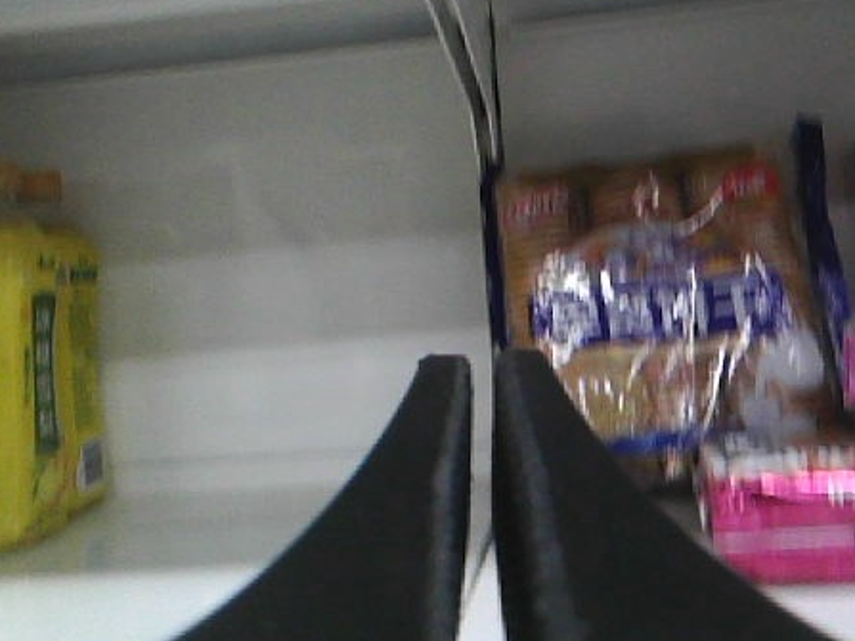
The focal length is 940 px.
In the photo, the cracker pack @ [658, 312] is found to the right of the gripper.
The cracker pack @ [658, 312] lies ahead of the gripper tips, along the gripper axis, by 34.8 centimetres.
